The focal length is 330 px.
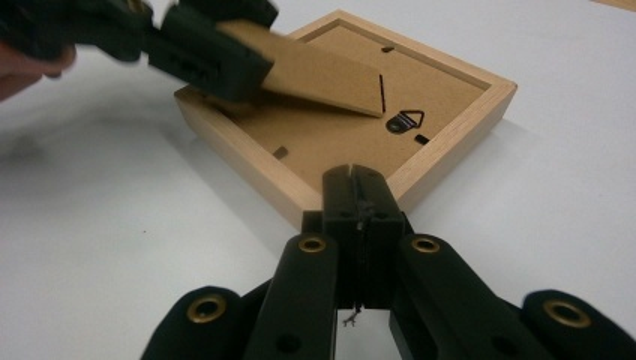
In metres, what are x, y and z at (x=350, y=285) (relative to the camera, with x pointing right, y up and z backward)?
(0.008, -0.025, -0.077)

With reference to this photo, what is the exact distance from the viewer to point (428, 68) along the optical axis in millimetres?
172

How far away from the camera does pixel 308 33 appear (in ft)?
0.635

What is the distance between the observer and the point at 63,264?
14.1cm

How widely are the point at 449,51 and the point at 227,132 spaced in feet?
0.566

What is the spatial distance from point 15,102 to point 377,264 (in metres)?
0.267

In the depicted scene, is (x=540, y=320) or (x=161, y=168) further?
(x=161, y=168)

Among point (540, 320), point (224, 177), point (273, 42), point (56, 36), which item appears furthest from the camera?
point (224, 177)

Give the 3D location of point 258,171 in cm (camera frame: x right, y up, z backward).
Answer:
(-2.4, 0.3, -13.3)

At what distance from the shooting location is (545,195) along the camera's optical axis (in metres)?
0.151

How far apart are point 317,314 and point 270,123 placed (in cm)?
11.3

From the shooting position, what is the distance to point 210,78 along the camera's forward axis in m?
0.122

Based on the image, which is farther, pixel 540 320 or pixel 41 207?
pixel 41 207

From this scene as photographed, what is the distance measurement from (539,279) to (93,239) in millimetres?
191

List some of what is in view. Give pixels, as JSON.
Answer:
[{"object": "small metal hanger", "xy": [405, 120]}]

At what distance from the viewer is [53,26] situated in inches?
4.12

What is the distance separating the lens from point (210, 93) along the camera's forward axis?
0.127 metres

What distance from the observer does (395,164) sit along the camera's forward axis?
0.126m
